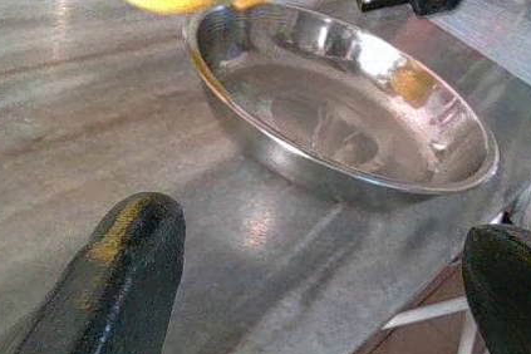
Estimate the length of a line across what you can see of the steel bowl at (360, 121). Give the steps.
Real size ~ 13.9 cm
Opposite edges: (186, 34), (482, 182)
Apparent size = sqrt((482 - 186)**2 + (182 - 34)**2) = 331 px
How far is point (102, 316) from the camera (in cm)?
6.4
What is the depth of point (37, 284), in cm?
13.9
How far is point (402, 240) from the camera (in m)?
0.214
